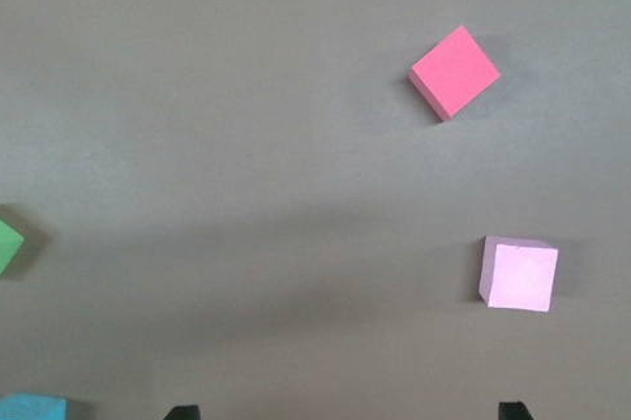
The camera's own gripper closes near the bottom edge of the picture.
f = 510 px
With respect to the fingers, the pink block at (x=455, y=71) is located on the right.
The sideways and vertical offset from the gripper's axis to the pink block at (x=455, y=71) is 7.9 centimetres to the right and 16.6 centimetres up.
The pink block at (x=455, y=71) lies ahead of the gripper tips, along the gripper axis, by 32.0 centimetres.
